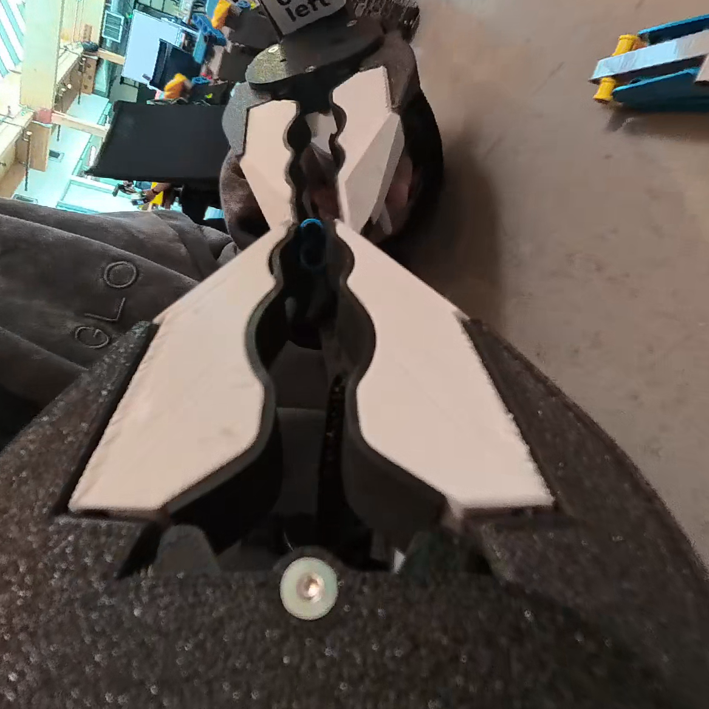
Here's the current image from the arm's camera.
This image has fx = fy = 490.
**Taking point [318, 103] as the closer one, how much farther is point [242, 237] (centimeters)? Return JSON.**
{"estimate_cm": 10.1}

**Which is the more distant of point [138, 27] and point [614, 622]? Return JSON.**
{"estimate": "point [138, 27]"}

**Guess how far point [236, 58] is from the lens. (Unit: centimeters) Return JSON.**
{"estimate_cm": 34.7}

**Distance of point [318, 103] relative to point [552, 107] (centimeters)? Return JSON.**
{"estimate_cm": 11.3}

